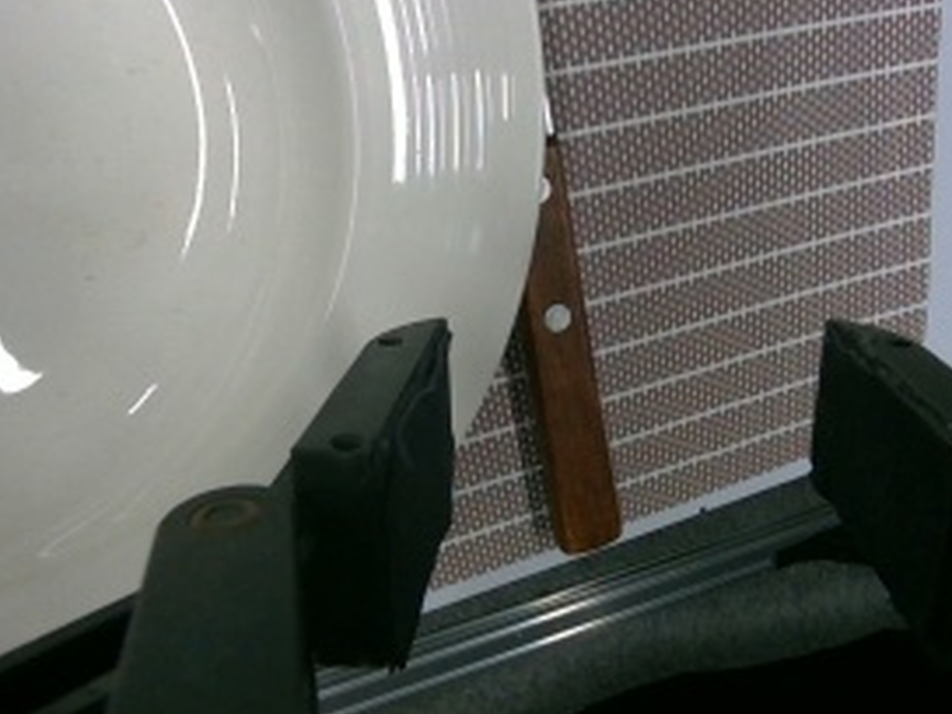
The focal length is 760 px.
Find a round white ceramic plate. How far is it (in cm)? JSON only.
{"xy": [187, 134], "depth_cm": 12.6}
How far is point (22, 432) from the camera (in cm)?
13.1
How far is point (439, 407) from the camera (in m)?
0.09
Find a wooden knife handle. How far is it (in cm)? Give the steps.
Pixel: (551, 313)
Endpoints: (527, 353), (590, 342)
Size in the image = √((590 - 527)² + (353 - 342)²) = 64 px
Real size ≈ 1.4 cm
Depth = focal length · real size / size in the image = 760 · 1.4 / 64 = 16.6 cm
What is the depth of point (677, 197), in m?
0.17
